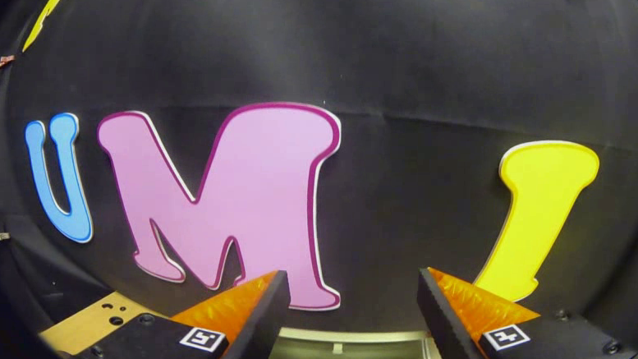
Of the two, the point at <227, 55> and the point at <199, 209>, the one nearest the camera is the point at <227, 55>.
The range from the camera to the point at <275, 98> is 24.0 cm.
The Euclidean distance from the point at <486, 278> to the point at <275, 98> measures 35.5 cm.
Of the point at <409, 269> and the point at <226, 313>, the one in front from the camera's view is the point at <226, 313>.
